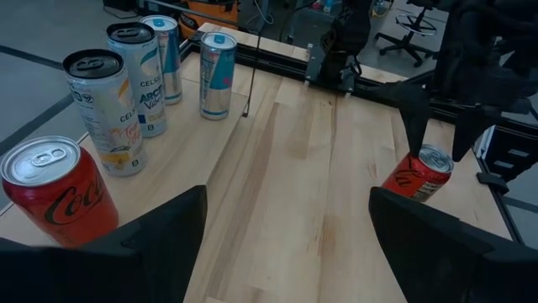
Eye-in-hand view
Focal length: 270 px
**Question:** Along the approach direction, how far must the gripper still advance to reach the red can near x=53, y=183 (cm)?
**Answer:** 9.6 centimetres

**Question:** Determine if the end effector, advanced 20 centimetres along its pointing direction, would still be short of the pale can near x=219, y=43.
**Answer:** yep

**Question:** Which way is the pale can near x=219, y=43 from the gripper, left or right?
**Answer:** left

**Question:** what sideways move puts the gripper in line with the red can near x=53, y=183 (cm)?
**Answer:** 18.4 centimetres to the left

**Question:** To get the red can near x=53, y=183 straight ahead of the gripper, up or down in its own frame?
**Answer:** down

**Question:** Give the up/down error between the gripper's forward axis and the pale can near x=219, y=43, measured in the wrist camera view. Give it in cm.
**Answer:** 7.2 centimetres up

